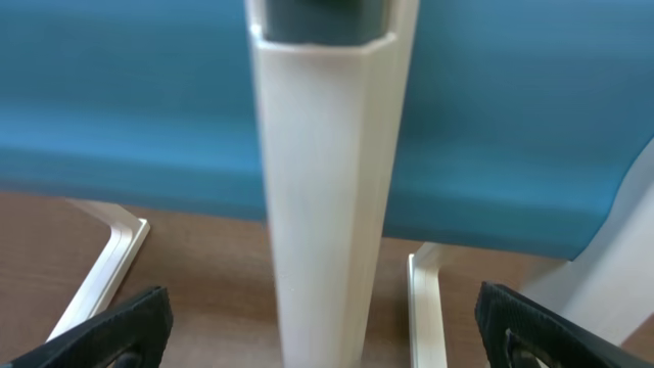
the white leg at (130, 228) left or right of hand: left
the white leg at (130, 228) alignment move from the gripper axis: 189 mm to the left; 112 mm down
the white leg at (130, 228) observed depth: 317 mm
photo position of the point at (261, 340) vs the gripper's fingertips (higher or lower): lower
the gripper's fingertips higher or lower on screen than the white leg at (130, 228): lower
